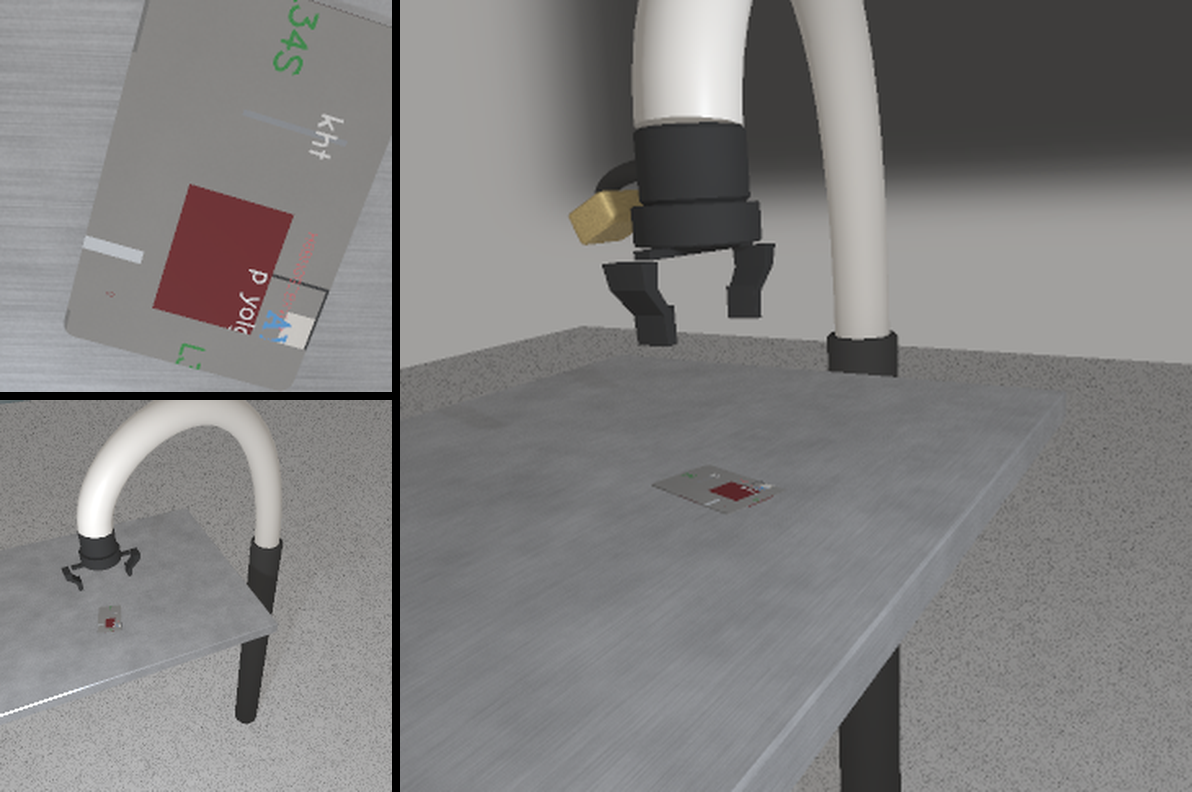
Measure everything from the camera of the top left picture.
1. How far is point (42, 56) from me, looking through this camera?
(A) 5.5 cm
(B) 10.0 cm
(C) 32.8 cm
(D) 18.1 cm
(D)
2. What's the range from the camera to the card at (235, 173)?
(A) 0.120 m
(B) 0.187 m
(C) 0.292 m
(B)
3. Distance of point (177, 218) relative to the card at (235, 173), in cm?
1.6 cm
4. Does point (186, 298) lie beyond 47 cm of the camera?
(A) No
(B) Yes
(A)
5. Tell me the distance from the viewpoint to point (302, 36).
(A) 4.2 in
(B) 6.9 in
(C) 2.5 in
(B)
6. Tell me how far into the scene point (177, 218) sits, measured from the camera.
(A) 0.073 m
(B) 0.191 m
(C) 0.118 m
(B)
